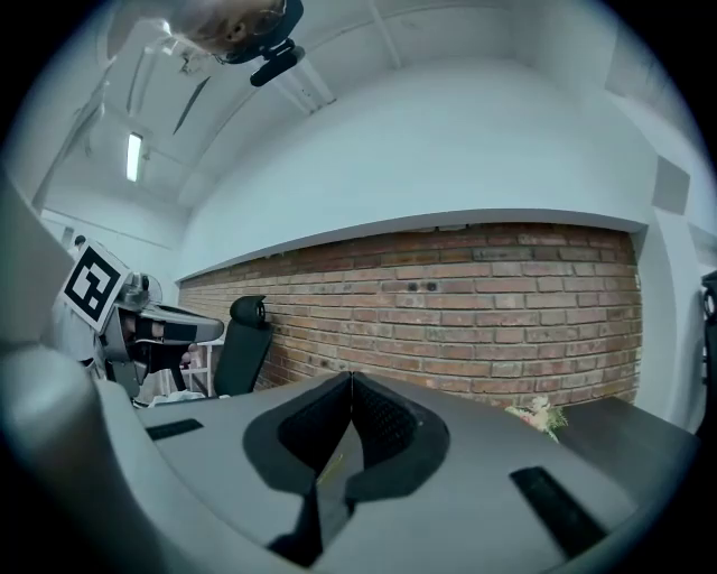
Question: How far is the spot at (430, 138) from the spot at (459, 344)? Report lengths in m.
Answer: 0.832 m.

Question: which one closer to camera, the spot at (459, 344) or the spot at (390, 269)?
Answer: The spot at (459, 344).

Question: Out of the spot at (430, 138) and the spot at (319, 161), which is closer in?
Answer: The spot at (430, 138).

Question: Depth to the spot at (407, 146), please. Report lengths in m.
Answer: 0.588 m.

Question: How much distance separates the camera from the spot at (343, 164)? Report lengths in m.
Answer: 0.729 m.

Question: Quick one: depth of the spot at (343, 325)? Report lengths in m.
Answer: 0.728 m.

